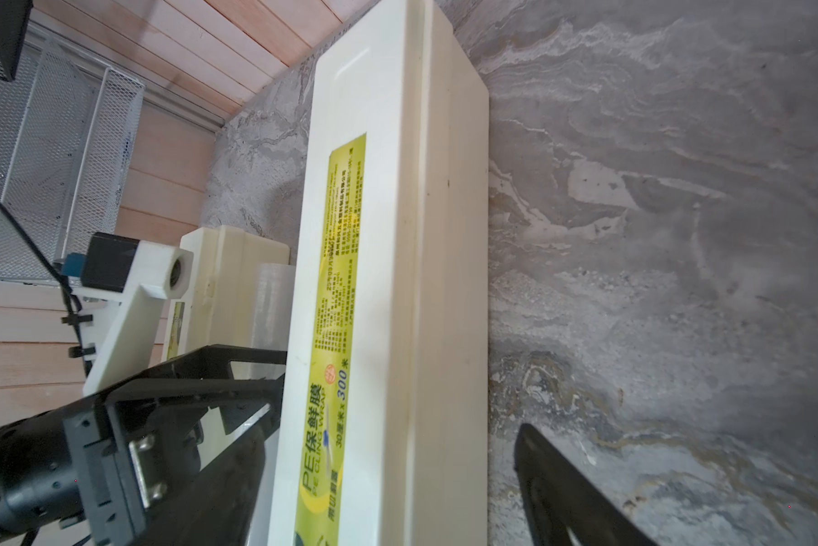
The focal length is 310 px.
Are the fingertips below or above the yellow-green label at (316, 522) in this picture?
Above

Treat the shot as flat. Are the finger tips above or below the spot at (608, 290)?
Below

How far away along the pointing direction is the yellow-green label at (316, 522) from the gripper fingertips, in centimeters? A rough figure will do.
1 centimetre

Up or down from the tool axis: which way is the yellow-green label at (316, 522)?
Down

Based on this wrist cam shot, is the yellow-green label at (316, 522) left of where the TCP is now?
Yes

